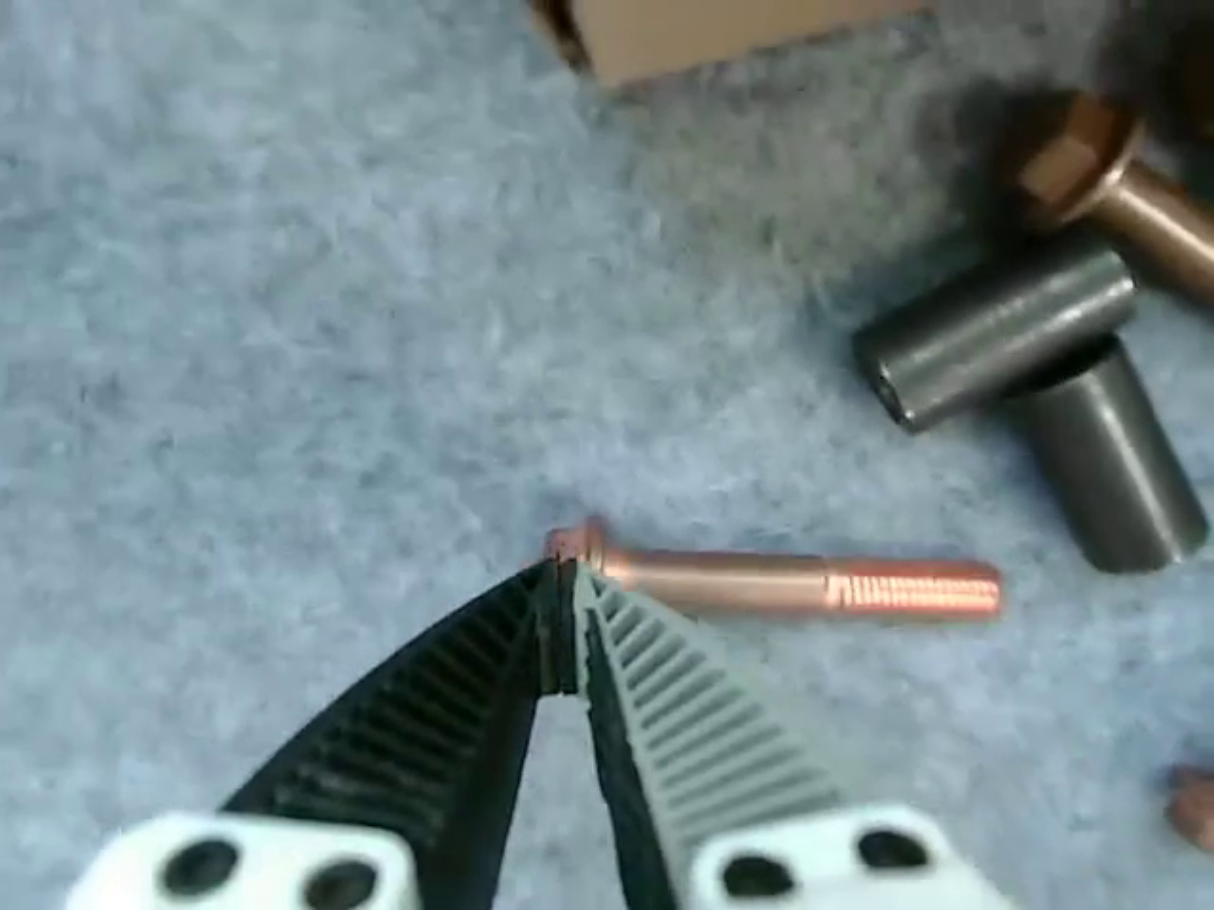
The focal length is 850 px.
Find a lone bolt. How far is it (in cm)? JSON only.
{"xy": [797, 586], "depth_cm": 13.8}
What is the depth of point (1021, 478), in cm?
13.6
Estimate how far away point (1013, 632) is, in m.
0.145
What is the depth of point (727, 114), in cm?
12.2
